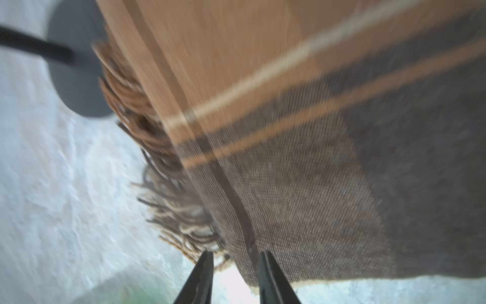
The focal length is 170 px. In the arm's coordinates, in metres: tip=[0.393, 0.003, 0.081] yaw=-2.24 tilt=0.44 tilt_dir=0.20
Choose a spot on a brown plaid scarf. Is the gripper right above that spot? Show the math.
Brown plaid scarf: pixel (318, 103)
Going straight down, the gripper lands at: (259, 211)
Gap right in the image: about 0.038 m
Gap up in the image: about 0.078 m
Image right, in the arm's axes = (cos(yaw), sin(yaw)) = (cos(-2.24), sin(-2.24)) = (-0.620, -0.784)
Image up, in the arm's axes = (-sin(yaw), cos(yaw)) = (0.784, -0.620)
Move = gap right * image right + gap up * image up = 0.038 * (-0.620, -0.784) + 0.078 * (0.784, -0.620) = (0.038, -0.078) m
Goal = tip + move = (0.393, 0.003) + (0.038, -0.078) = (0.431, -0.075) m
Length of the move = sqrt(0.038^2 + (-0.078)^2) = 0.087 m
Lined up (within 0.02 m)? 0.087 >= 0.02, so no
